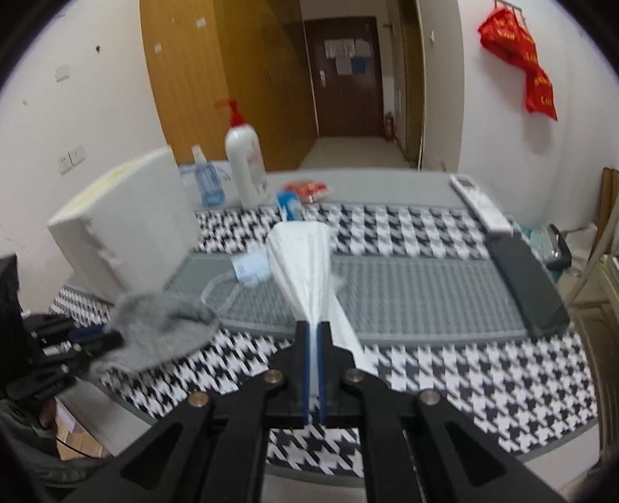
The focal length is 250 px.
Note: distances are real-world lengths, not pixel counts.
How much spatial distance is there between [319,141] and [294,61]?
1.40 m

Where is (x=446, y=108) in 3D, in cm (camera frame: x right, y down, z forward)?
(81.2, -86.9, 110.1)

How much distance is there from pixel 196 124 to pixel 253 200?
1.32m

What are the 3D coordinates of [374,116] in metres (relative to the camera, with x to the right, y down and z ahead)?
(0.981, -2.077, 3.218)

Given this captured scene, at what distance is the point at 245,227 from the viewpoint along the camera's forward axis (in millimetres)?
379

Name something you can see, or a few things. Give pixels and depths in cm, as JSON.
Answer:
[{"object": "white mask", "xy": [304, 257], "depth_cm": 14.5}]

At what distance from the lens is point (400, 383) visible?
0.551ft

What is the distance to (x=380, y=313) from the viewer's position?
0.23 metres

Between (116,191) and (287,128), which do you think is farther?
(287,128)

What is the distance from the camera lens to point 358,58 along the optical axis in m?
2.65

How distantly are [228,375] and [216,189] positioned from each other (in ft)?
1.21

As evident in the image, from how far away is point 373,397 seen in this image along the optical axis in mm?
64

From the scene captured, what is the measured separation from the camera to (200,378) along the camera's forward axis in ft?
0.63

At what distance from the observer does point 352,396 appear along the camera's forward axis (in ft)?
0.23

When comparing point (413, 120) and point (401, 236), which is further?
point (413, 120)

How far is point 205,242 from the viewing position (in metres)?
0.36

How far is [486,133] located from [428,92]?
2.512ft

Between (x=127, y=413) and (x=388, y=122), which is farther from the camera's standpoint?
(x=388, y=122)
